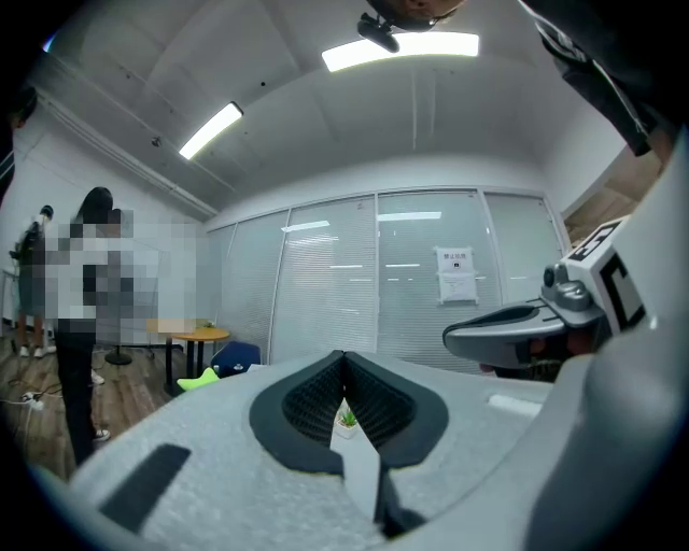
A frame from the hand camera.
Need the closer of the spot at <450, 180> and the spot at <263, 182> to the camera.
the spot at <450, 180>
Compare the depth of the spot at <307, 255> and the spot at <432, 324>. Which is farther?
the spot at <307, 255>
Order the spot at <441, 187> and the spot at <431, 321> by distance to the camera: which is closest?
the spot at <431, 321>
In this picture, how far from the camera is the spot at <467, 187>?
1.35 m
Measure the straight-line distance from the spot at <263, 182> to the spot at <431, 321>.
3.08 m
